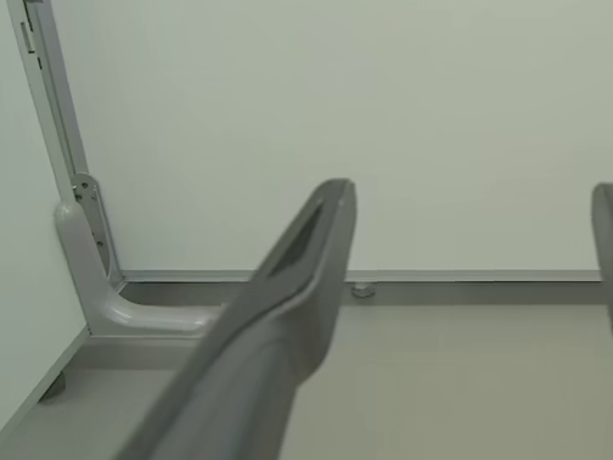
The spot at pixel (74, 178) is at a depth of 89.7 cm.
In this image, the depth of the spot at pixel (454, 397) is roughly 78.5 cm.
From where the picture was taken, the spot at pixel (259, 89) is about 79.9 cm away.
The depth at the spot at pixel (9, 110) is 69.8 cm.
The spot at pixel (349, 94) appears at a camera distance of 78.0 cm.
